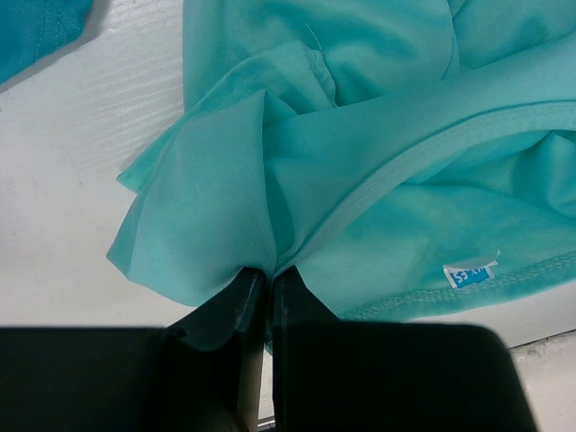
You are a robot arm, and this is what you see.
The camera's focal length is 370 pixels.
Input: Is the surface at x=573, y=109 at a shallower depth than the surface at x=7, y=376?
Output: nope
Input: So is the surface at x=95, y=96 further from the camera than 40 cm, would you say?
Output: nope
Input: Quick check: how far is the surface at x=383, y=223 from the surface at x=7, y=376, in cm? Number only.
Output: 17.9
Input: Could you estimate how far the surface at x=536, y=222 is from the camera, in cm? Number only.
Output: 20.4
